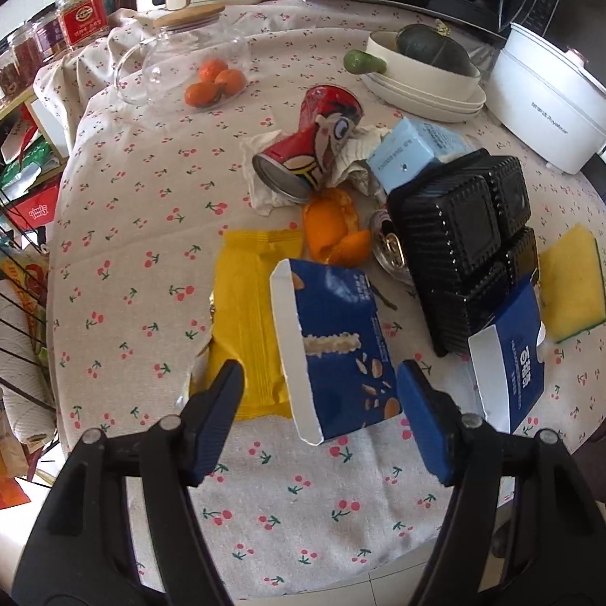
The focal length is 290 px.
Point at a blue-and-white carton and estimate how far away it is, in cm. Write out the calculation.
Location: (338, 371)
Edge pixels: (315, 263), (351, 431)
Span in the image = sqrt((351 - 315)**2 + (431 - 263)**2) = 172 px
Real span ~ 8.7 cm
Distance = focal length * real span / span in the image = 290 * 8.7 / 172 = 14.7 cm
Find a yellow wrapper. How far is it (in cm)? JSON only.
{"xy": [244, 337], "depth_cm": 14.9}
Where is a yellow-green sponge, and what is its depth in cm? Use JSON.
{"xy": [566, 295], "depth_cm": 15.8}
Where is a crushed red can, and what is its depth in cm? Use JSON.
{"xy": [294, 167], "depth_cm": 15.9}
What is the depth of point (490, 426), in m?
0.068
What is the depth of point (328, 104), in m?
0.157
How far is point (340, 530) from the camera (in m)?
0.127
